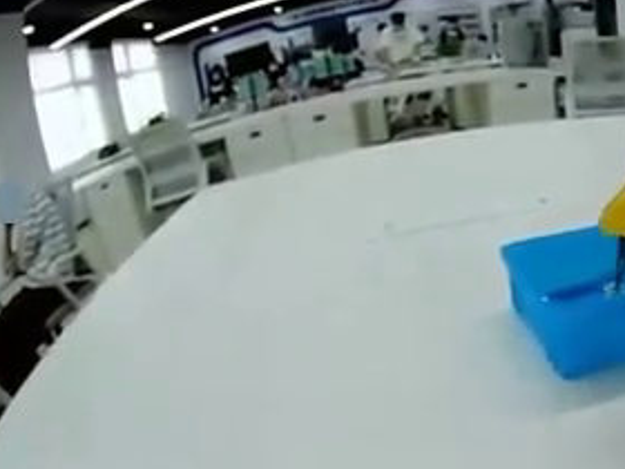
The container near (623, 304) — depth? -> 0.8 feet.
pixel (195, 56) vs pixel (463, 5), which is further away -> Pixel (195, 56).
In three-dimensional space, how far apart are pixel (440, 39) and the container near (623, 304)? -> 17.7 feet.
